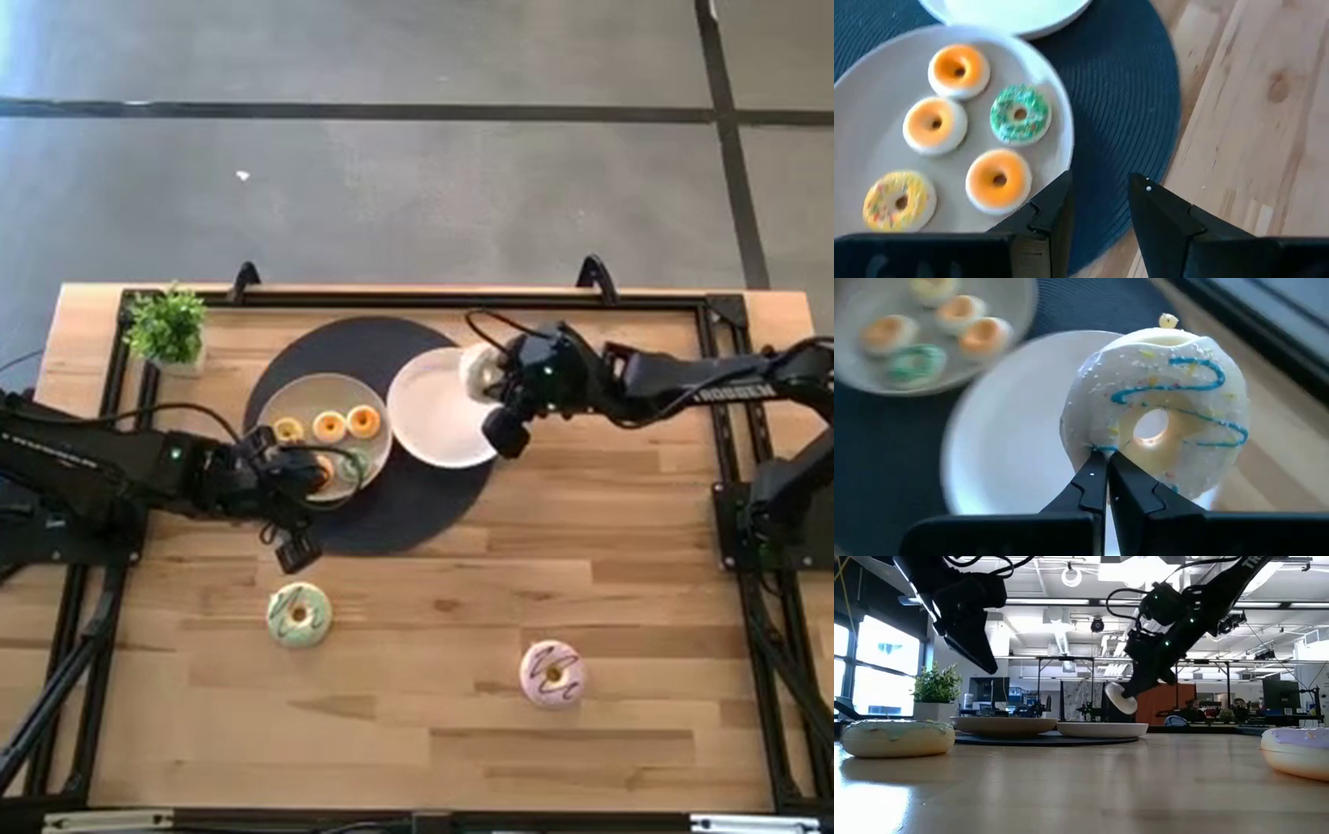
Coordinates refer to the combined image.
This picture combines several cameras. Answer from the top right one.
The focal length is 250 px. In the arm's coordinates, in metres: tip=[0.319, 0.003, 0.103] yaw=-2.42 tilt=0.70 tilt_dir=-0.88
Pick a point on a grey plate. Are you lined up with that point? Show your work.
Grey plate: at (865, 147)
Going straight down, the gripper lands at: (1093, 207)
Error right in the picture ≈ -0.189 m
Error up in the picture ≈ 0.048 m
Picture right, in the arm's axes = (cos(yaw), sin(yaw)) = (cos(-2.42), sin(-2.42)) = (-0.751, -0.661)
Picture up, in the arm's axes = (-sin(yaw), cos(yaw)) = (0.661, -0.751)
Move = error right * picture right + error up * picture up = -0.189 * (-0.751, -0.661) + 0.048 * (0.661, -0.751) = (0.174, 0.089) m
Goal = tip + move = (0.319, 0.003) + (0.174, 0.089) = (0.493, 0.092) m
Distance to move = sqrt(0.174^2 + 0.089^2) = 0.195 m
Lined up (within 0.02 m)? 0.195 >= 0.02, so no
